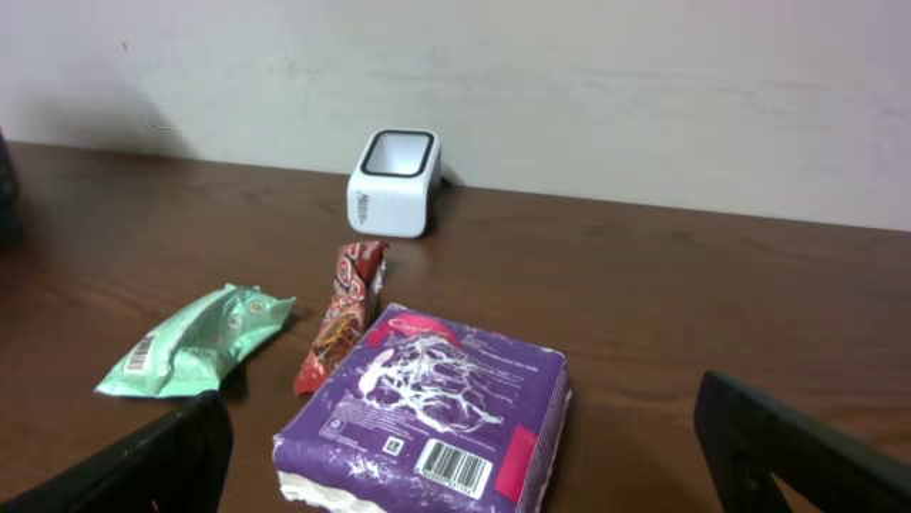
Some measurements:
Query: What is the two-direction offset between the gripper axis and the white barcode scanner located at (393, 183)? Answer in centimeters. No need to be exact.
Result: You'd move 6 cm to the left and 6 cm down.
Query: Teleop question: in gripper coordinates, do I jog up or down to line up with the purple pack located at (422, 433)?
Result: In gripper coordinates, pointing straight at the purple pack located at (422, 433) requires the gripper to move down.
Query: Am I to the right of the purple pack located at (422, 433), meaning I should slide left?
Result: Yes.
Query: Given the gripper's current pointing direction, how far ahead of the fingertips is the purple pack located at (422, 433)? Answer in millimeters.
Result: 92 mm along the approach axis.
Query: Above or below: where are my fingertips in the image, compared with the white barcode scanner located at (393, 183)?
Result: The fingertips appear below the white barcode scanner located at (393, 183) in the image.
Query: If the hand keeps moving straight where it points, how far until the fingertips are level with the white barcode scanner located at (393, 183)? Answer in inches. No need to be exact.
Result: Roughly 15 in.
